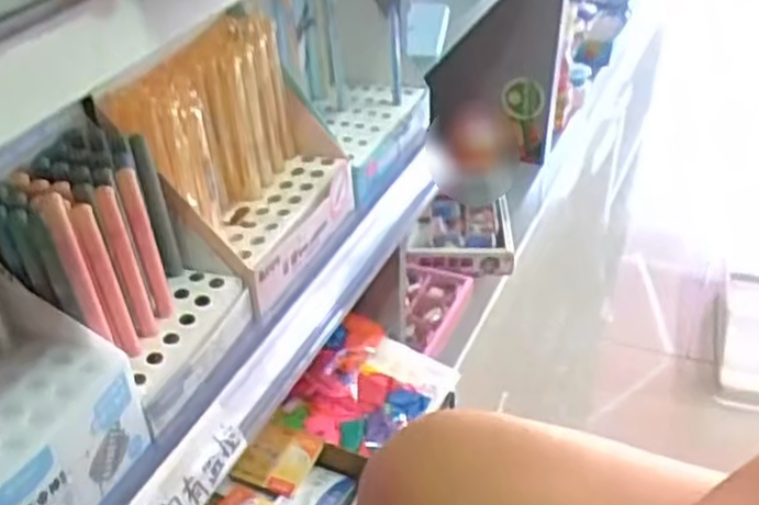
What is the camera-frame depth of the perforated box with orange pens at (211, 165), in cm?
59.3
